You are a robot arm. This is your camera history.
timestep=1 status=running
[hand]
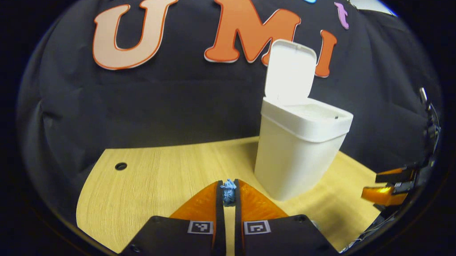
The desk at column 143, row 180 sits 16 in from the camera.
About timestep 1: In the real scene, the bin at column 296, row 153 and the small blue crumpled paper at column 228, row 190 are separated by 8 in, point to point.
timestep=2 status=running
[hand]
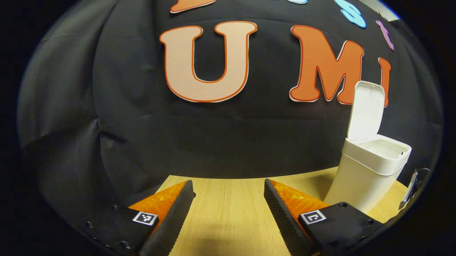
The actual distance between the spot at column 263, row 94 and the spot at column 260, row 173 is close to 14 in.
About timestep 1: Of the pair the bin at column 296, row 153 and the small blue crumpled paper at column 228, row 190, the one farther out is the bin.
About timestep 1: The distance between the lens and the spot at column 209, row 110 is 20 in.
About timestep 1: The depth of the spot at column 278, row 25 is 14 in.
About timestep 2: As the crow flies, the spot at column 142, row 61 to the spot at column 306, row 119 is 25 in.
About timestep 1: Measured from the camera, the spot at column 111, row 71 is 12 in away.
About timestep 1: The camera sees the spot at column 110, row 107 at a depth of 15 in.
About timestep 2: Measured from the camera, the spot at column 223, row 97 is 17 in away.
